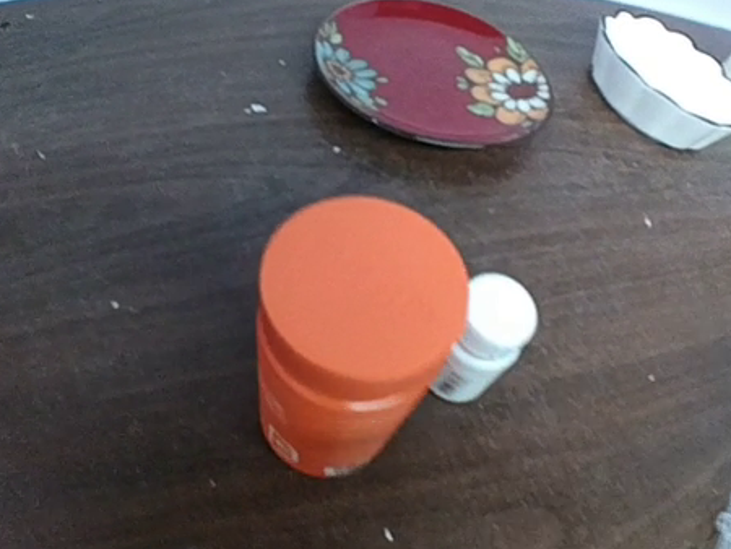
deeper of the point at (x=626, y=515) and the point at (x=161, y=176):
the point at (x=161, y=176)
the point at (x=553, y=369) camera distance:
24.8 centimeters
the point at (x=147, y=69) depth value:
31.3 centimeters
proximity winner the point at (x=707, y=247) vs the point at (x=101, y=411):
the point at (x=101, y=411)
